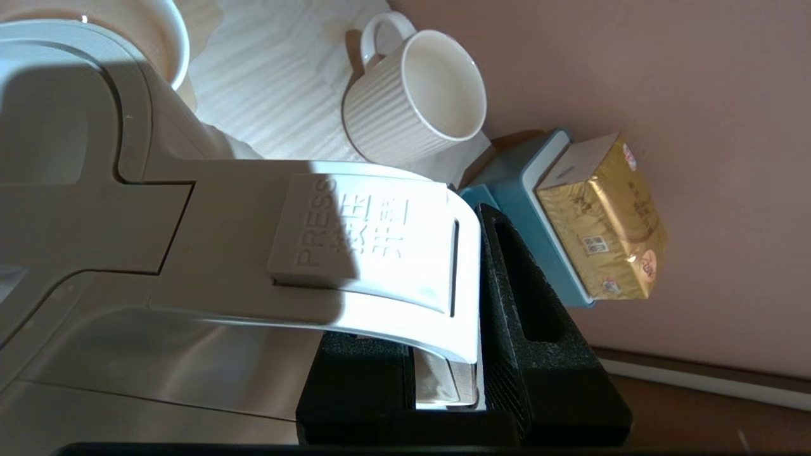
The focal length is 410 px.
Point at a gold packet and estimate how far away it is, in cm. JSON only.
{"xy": [592, 194], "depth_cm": 34.5}
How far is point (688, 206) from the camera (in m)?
0.401
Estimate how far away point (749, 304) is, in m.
0.452
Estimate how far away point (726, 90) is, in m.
0.302
